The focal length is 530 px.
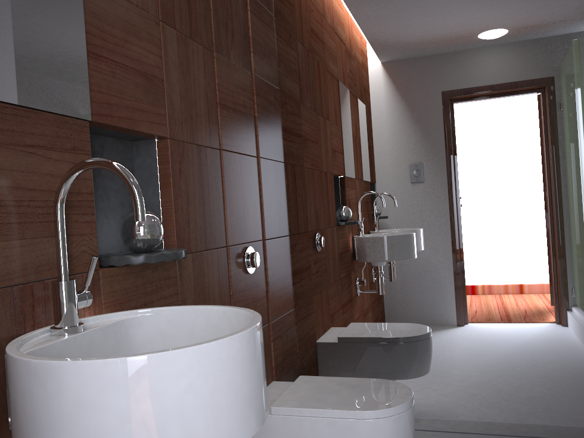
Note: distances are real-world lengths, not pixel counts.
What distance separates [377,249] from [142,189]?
108cm

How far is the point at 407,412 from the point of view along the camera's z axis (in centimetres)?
164

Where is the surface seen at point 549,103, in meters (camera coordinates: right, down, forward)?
(0.96, -0.43, 1.97)

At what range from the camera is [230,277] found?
5.68ft

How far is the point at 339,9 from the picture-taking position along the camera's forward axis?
2.21 metres

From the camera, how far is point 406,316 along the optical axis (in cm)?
216

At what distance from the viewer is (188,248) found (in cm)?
149

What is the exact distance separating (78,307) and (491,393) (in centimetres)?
168

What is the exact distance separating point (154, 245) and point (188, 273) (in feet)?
0.84

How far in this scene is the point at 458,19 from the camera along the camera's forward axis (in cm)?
206

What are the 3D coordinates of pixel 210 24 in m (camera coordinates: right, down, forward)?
(-0.26, -0.63, 1.71)

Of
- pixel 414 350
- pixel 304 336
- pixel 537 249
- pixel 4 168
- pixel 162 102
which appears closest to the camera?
pixel 4 168

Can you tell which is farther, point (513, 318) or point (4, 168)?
point (513, 318)

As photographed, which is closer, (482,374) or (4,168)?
(4,168)

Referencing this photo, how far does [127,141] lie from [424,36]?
1.29m

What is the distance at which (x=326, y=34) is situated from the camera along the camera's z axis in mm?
2228

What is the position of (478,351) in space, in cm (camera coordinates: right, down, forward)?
(73, 52, 207)

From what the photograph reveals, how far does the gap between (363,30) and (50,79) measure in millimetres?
1478

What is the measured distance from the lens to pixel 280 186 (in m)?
2.23

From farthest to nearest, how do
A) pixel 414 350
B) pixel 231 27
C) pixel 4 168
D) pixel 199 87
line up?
pixel 414 350
pixel 231 27
pixel 199 87
pixel 4 168

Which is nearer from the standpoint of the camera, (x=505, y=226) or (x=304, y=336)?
(x=505, y=226)

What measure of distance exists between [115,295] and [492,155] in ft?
4.95

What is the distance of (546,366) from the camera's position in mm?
1999
